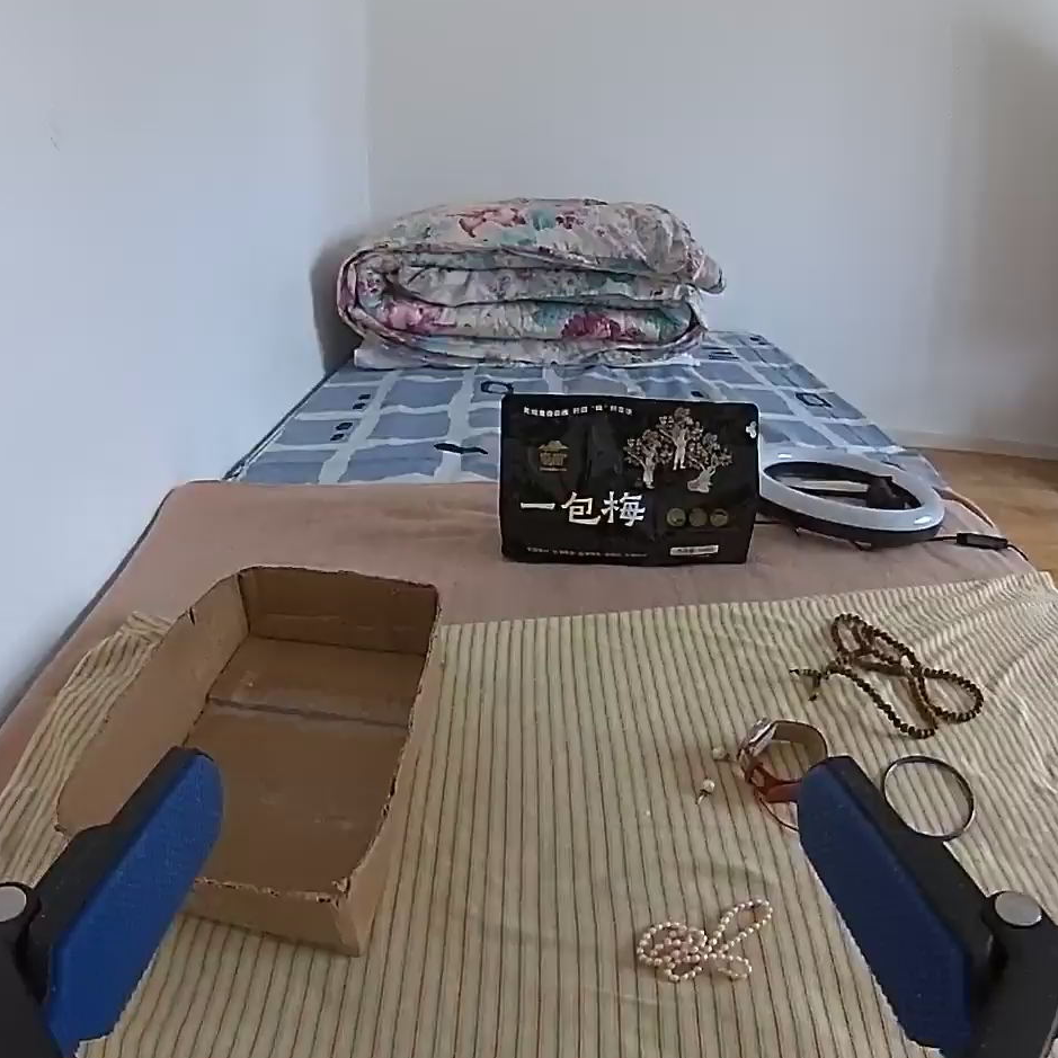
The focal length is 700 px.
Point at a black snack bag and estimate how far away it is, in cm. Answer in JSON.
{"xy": [629, 481], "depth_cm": 61.0}
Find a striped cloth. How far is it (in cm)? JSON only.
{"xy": [498, 1051], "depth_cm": 25.6}
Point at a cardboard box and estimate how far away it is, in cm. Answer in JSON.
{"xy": [285, 675], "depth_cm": 47.7}
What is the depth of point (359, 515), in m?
0.722
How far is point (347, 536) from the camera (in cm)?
68.4
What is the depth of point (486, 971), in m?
0.294
